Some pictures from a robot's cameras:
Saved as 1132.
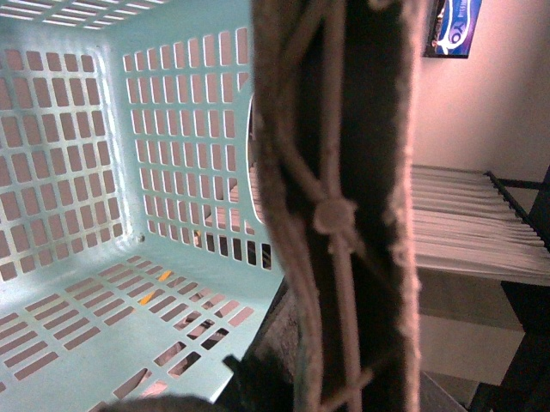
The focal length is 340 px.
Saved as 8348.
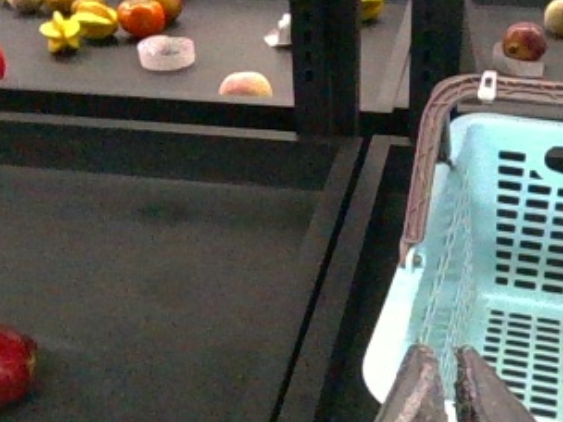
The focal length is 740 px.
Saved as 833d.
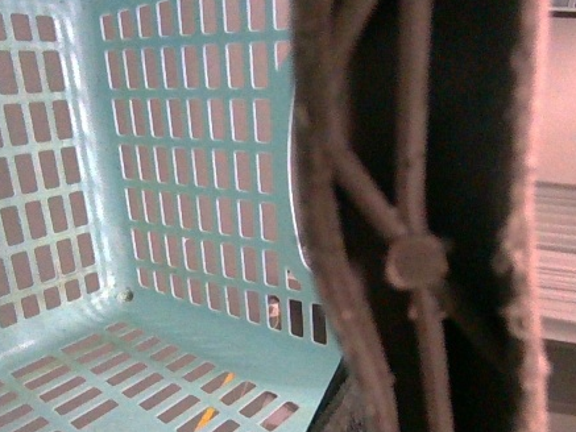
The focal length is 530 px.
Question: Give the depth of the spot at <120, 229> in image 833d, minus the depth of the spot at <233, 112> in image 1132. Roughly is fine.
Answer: 8 centimetres

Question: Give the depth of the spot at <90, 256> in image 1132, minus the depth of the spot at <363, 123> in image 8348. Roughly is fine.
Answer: -66 centimetres

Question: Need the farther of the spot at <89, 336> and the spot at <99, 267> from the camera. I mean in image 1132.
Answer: the spot at <99, 267>

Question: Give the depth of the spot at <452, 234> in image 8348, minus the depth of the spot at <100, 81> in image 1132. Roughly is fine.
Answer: 29 centimetres

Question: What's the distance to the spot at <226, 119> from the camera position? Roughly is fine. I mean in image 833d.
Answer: 30 centimetres

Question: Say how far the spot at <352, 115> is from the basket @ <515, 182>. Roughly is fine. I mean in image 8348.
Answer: 31 centimetres

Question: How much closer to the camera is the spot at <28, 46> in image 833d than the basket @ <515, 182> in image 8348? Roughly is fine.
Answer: 37 centimetres

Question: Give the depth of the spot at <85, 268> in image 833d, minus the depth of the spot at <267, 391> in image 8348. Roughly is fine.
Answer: -23 centimetres

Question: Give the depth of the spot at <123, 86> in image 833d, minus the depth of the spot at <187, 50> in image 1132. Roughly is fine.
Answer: 5 centimetres

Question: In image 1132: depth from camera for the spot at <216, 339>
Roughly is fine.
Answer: 26 centimetres

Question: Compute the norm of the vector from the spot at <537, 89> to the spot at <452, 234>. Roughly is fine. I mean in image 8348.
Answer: 17 centimetres

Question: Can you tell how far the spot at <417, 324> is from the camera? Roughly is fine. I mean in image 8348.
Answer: 46 centimetres

